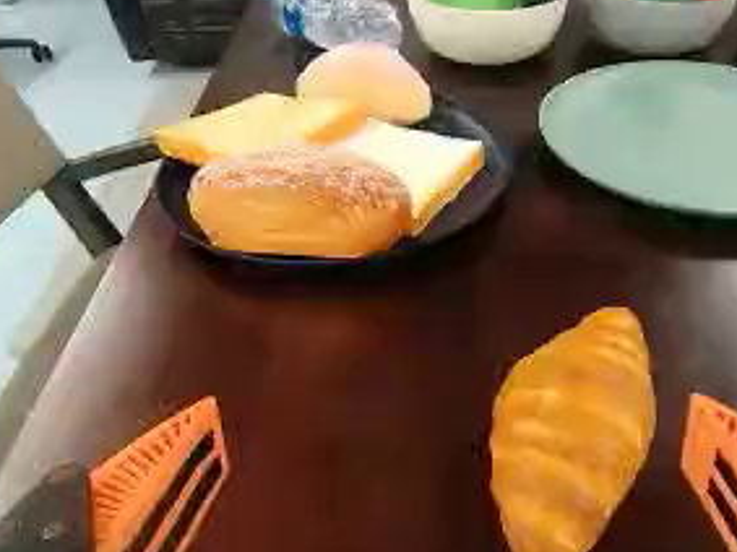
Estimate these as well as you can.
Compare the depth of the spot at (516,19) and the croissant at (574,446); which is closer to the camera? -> the croissant at (574,446)
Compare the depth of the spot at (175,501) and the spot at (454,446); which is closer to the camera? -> the spot at (175,501)
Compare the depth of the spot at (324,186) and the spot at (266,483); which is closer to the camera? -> the spot at (266,483)
